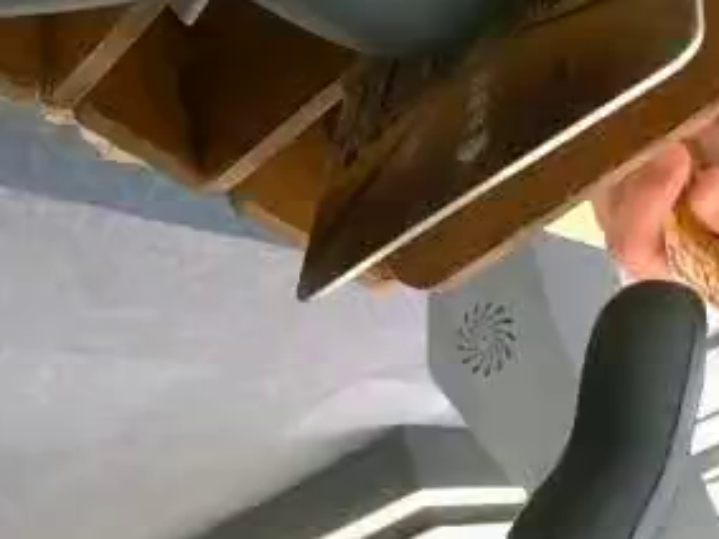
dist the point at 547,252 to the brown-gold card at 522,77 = 46.0 inches
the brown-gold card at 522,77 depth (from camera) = 4.3 inches
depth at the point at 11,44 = 5.9 inches
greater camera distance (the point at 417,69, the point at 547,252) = The point at 547,252
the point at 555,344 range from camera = 46.4 inches
